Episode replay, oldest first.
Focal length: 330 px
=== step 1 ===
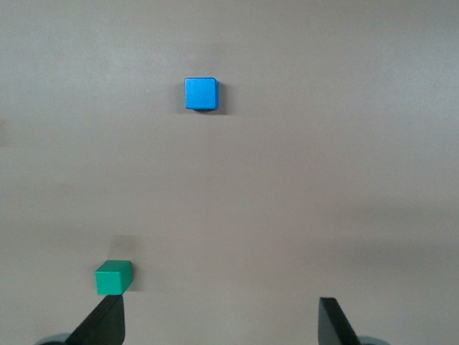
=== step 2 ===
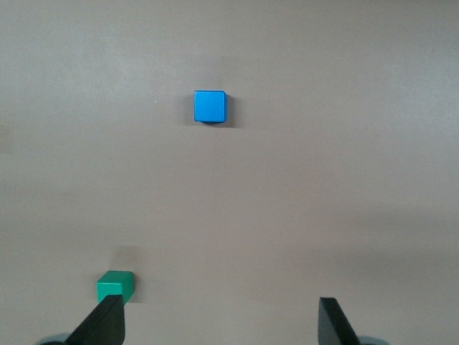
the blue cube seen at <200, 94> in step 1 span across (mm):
55
